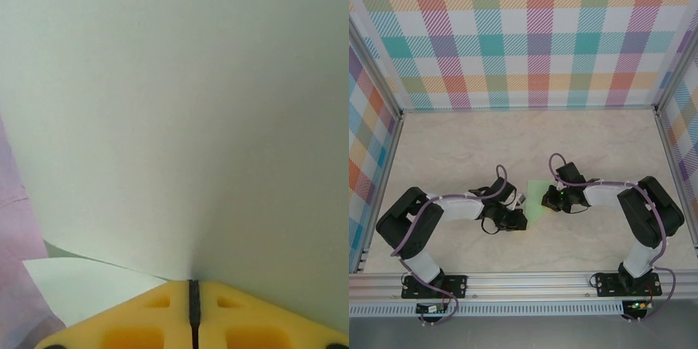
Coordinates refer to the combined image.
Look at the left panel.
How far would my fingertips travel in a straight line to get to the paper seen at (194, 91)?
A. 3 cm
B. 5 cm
B
